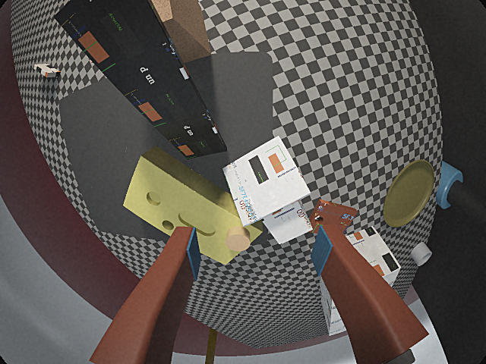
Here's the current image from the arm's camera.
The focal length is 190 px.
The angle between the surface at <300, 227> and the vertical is 90 deg.
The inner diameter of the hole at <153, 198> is 2.0 cm.
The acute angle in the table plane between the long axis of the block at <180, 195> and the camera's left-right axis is 36 deg.
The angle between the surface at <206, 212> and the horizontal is 0 deg.
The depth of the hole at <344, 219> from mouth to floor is 0.3 cm.
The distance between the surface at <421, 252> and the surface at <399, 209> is 19.5 cm.
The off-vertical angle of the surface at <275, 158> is 42 deg.
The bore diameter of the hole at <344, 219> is 2.2 cm.
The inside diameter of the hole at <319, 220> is 1.3 cm.
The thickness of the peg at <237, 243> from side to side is 2.9 cm.
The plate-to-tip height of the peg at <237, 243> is 1.4 cm.
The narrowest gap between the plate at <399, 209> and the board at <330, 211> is 5.1 cm.
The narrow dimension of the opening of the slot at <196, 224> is 2.3 cm.
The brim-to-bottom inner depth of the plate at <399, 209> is 0.9 cm.
